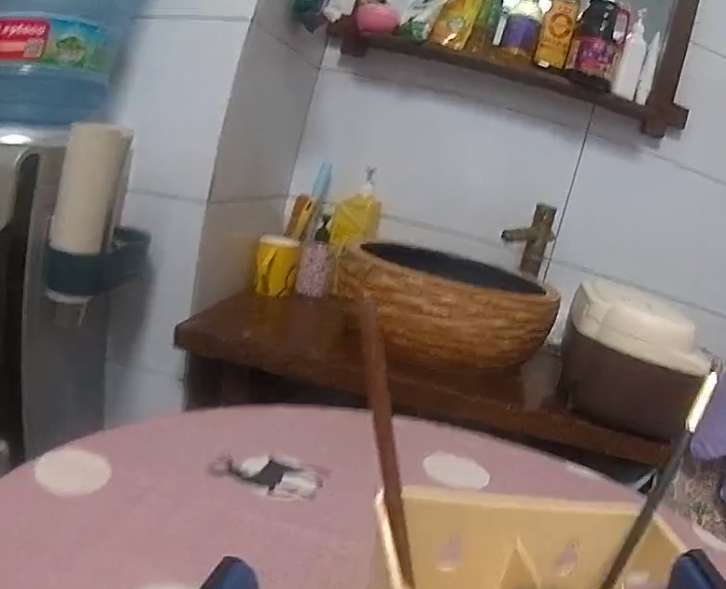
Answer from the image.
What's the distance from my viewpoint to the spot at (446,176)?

About 1.207 m.

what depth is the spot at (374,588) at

About 0.209 m.

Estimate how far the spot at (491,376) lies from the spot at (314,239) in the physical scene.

About 0.468 m.

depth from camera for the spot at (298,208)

About 1.211 m.

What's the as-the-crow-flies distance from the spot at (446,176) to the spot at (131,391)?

About 0.765 m.

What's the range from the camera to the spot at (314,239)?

About 1.152 m.

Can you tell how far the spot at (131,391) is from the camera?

About 0.976 m.

